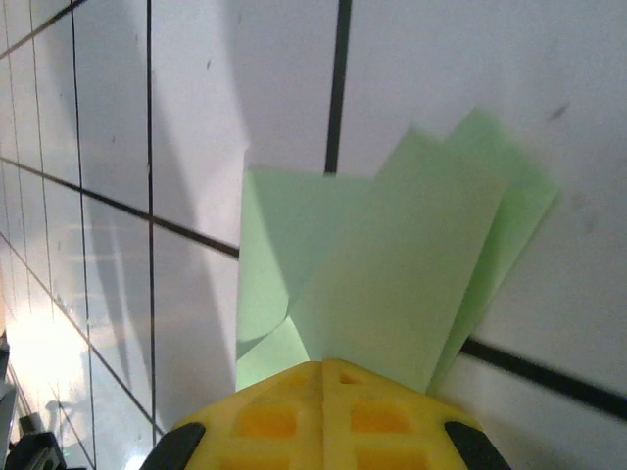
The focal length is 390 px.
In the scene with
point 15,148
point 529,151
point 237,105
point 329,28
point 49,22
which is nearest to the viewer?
point 529,151

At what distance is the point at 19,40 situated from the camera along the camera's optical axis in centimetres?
30.9

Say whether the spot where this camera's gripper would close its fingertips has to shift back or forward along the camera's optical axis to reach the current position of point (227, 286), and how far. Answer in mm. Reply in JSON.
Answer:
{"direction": "forward", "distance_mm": 33}

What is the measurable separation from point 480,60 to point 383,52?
0.020m

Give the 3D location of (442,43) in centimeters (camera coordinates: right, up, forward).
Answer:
(2.3, 3.5, 6.8)

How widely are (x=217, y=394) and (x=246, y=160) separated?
84 mm

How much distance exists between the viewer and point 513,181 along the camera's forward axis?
0.062 m

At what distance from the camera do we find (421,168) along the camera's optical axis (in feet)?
0.239

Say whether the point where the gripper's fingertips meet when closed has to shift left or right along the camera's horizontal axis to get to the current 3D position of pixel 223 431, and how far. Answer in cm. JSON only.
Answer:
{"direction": "left", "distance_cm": 1.6}

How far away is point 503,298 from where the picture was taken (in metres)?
0.065

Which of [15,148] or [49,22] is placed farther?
[15,148]

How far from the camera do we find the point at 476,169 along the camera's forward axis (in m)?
0.066

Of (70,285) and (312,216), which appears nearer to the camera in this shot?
(312,216)

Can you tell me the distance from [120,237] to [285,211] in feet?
0.408

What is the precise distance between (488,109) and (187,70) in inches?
4.08

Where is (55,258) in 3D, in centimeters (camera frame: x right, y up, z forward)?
(-20.0, -1.5, 29.7)

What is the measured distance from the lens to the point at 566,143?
57mm

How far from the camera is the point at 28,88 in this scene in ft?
0.987

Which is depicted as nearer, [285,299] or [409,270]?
[409,270]

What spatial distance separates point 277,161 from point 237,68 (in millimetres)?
32

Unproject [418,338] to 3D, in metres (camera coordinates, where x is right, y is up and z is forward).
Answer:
(0.021, -0.020, 0.076)

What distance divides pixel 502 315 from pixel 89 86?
22.2 centimetres

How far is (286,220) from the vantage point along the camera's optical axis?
0.102m

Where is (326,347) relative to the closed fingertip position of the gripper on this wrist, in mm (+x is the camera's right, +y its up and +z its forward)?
(1, 8, 1)

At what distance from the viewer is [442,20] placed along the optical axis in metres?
0.068

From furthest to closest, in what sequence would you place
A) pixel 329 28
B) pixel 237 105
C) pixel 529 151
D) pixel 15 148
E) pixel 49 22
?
pixel 15 148 → pixel 49 22 → pixel 237 105 → pixel 329 28 → pixel 529 151

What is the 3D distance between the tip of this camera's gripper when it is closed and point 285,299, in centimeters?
2.4
